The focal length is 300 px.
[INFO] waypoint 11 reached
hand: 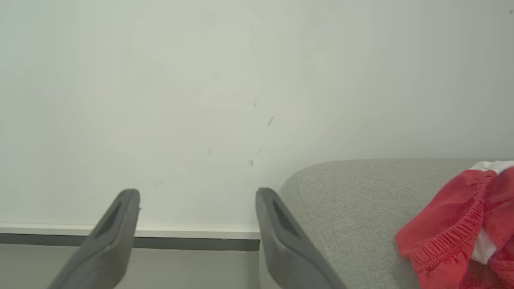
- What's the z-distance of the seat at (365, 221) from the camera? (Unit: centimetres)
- I'd estimate 34.1 cm.
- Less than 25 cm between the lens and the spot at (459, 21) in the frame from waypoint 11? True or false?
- False
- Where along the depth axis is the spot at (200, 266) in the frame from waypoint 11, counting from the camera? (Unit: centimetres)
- About 65.8 cm from the camera.
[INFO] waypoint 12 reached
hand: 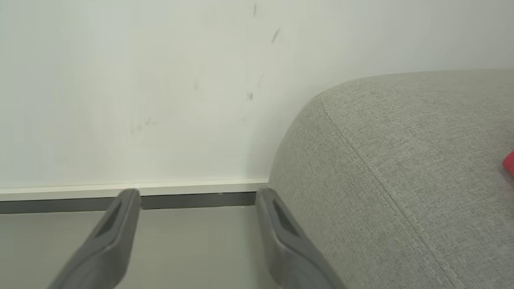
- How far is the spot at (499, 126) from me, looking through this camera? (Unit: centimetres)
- Roughly 25.1 cm.
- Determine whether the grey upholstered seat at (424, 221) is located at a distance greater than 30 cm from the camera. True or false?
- False
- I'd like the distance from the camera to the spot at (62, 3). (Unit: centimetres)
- 39.0 cm, roughly.
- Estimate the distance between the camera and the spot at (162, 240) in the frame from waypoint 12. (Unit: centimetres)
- The depth is 53.0 cm.
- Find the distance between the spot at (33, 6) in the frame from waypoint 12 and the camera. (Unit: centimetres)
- I'd estimate 38.4 cm.
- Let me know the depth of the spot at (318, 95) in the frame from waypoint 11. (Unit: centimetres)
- Around 57.3 cm.
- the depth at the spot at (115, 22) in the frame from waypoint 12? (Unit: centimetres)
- Roughly 41.4 cm.
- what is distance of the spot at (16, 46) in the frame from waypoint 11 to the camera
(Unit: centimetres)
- That's 48.9 cm.
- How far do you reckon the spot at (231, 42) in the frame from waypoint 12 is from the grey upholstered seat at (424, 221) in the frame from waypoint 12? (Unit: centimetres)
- Roughly 35.5 cm in a straight line.
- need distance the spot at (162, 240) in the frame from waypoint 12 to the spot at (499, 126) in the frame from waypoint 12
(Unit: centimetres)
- My estimate is 50.0 cm.
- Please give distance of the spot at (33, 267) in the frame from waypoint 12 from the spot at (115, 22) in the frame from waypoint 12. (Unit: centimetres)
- About 44.5 cm apart.
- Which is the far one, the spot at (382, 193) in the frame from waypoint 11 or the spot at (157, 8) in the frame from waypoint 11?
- The spot at (157, 8) in the frame from waypoint 11 is further away.
